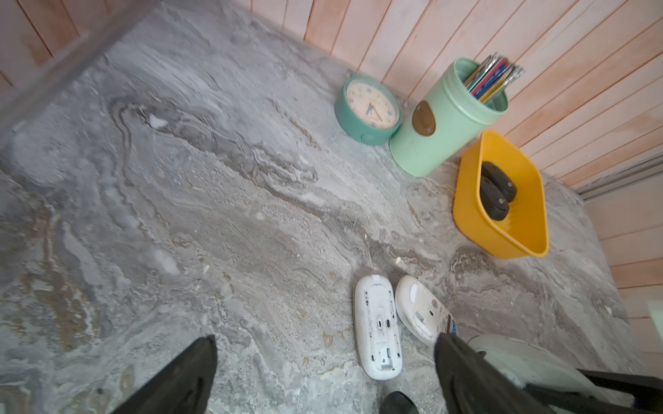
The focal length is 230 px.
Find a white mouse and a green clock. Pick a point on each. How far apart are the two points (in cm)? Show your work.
White mouse: pixel (376, 324), depth ≈ 27.8 cm
Green clock: pixel (367, 108), depth ≈ 40.7 cm
Offset in the image plane ≈ 29.6 cm
Depth offset = 40.7 − 27.8 = 12.9 cm
Distance = √(offset in the image plane² + depth offset²) = √(29.6² + 12.9²) = 32.3 cm
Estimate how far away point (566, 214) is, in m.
0.588
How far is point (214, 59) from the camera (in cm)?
37.6
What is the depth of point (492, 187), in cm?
46.2
